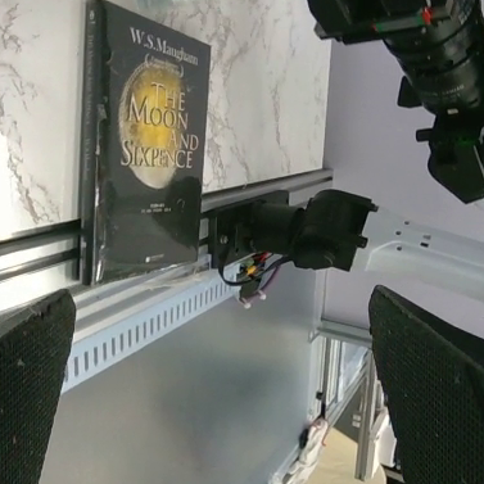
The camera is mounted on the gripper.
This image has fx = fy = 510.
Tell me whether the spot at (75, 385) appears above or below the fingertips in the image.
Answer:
Below.
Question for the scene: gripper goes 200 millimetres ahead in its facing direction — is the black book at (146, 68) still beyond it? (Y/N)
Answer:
Y.
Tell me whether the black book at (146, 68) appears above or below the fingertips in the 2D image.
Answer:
Above.
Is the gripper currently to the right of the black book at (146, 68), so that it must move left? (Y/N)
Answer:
Y.
